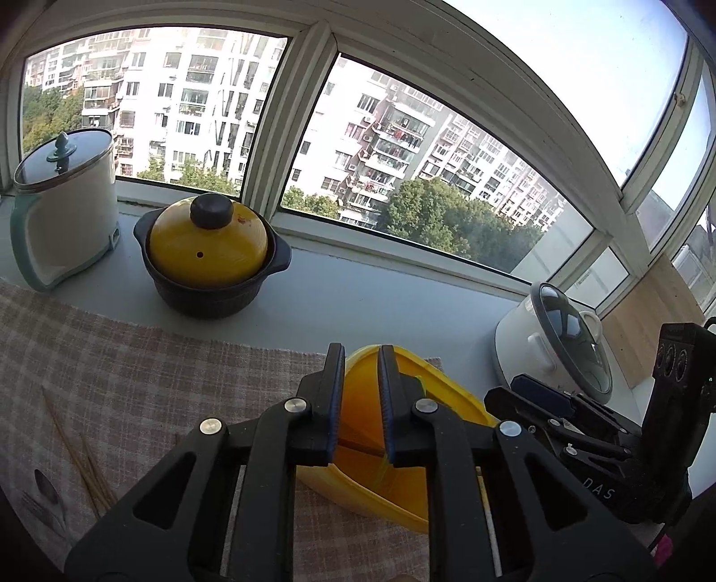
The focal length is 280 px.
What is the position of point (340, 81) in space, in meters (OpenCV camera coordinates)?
(-0.026, -0.286, 0.316)

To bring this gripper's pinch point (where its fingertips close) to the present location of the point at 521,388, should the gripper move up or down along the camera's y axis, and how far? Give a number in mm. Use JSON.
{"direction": "down", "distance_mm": 46}

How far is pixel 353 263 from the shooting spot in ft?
1.61

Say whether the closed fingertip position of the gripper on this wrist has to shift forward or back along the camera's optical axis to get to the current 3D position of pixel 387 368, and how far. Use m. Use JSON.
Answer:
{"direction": "back", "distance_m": 0.029}

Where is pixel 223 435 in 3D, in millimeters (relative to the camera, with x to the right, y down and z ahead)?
(-37, 42, 61)

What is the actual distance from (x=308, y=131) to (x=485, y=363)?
492 mm

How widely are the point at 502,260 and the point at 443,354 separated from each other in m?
0.39

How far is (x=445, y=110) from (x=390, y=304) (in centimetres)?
33.5

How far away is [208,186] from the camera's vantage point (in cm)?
40.5

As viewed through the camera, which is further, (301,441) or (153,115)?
(153,115)

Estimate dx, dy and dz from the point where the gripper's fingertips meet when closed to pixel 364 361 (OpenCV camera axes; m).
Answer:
(0.004, 0.021, 0.058)

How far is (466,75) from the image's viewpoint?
10.58 inches

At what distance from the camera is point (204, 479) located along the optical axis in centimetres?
4.4

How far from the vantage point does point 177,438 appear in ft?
0.62

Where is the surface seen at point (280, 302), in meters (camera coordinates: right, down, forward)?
(-0.106, 0.026, 0.363)

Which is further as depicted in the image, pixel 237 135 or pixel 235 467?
pixel 237 135

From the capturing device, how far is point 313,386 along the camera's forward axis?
0.09 m

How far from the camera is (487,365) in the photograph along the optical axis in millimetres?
449

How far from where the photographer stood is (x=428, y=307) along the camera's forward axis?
19.37 inches

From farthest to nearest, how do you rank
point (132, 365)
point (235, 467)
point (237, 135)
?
point (237, 135), point (132, 365), point (235, 467)

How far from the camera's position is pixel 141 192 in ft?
1.14

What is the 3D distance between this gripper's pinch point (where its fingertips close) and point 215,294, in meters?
0.18

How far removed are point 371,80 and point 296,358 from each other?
0.39 meters

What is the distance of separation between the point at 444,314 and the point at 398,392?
0.44 m

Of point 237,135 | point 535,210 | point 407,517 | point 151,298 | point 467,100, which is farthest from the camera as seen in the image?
point 535,210

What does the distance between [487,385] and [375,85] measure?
0.51 meters

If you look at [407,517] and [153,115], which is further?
[153,115]
